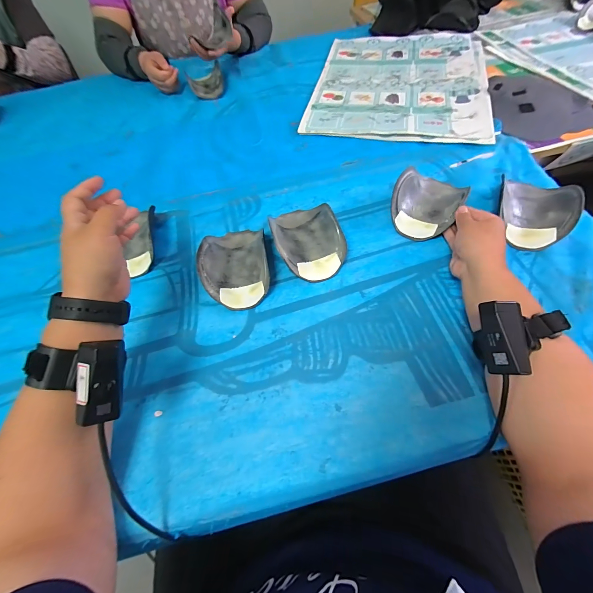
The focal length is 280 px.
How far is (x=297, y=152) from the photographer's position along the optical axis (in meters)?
0.594

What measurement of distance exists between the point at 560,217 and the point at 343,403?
417mm

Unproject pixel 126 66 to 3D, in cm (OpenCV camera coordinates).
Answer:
(-54.6, -73.9, 89.5)

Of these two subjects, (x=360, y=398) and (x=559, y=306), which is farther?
(x=559, y=306)

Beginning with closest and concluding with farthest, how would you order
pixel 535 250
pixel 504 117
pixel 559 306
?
pixel 559 306, pixel 535 250, pixel 504 117

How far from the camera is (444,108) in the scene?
63.6 centimetres

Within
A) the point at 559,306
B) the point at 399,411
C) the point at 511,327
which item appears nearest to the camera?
the point at 511,327

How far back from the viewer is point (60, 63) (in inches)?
46.93

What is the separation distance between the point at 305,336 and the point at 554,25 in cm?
130.1

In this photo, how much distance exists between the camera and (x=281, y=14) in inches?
54.74

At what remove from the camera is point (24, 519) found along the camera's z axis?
231 mm

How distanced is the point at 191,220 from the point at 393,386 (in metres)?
0.440

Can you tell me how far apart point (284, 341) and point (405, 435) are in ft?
0.573

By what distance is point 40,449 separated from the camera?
0.240 metres

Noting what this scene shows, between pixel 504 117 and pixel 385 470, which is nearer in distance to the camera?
pixel 385 470

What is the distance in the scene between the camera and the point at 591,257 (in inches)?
15.64

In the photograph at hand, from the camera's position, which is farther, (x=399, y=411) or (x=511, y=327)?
(x=399, y=411)

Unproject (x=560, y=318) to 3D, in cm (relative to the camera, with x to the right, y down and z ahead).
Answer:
(27.6, 2.3, 29.2)

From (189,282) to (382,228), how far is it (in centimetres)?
32.7

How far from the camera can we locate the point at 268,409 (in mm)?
326

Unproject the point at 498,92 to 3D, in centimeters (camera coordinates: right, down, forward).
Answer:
(46.4, -46.8, 64.0)

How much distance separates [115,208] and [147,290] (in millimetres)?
180

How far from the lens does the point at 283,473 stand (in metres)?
0.291
